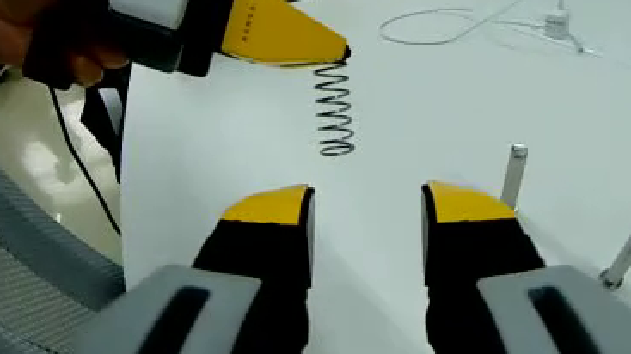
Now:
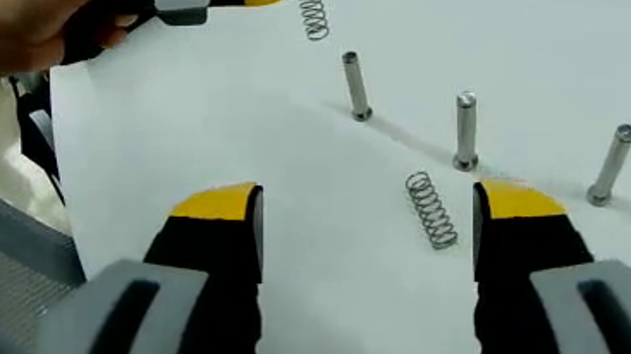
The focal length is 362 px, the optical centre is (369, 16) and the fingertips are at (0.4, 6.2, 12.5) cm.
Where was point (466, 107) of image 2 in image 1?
out of view
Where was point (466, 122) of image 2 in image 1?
out of view
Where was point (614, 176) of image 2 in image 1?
out of view
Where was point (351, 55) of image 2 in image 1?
[521, 149]
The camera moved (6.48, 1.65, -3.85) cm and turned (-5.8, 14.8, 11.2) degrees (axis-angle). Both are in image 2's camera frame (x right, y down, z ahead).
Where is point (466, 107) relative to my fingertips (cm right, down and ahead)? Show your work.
Same point in image 1: out of view, so can't triangulate
Estimated depth ≈ 19.7 cm
Right of the camera ≈ 5.6 cm
Down from the camera ≈ 5.2 cm
From the fingertips = (right, down, depth) − fingertips = (5.6, 5.2, 19.7) − (0.4, 6.2, 12.5) = (5.2, -1.0, 7.2) cm
If I closed now, would that point be between the fingertips? no
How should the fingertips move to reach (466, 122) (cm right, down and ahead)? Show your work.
Same point in image 1: out of view, so can't triangulate
Estimated depth ≈ 20.2 cm
Right of the camera ≈ 5.7 cm
Down from the camera ≈ 6.3 cm
From the fingertips = (right, down, depth) − fingertips = (5.7, 6.3, 20.2) − (0.4, 6.2, 12.5) = (5.3, 0.1, 7.7) cm
If I closed now, would that point be between the fingertips? no
